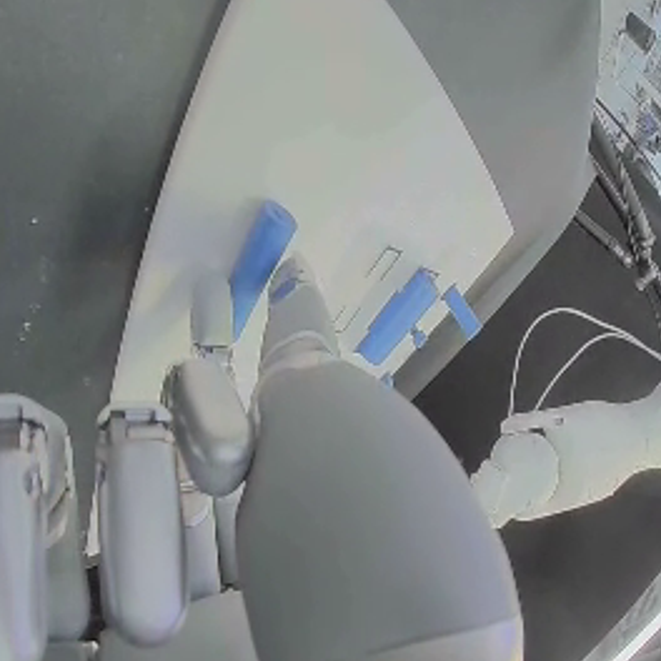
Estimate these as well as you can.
### Work out how far the board seen at (341, 88) is from the camera's viewpoint. Measure in cm. Number only.
11.1

### I'm trying to tell which is farther from the camera, the surface at (291, 116) or the surface at (542, 113).
surface at (542, 113)

### For this image, determine the depth of the surface at (426, 276). Measure in cm. Number only.
21.4

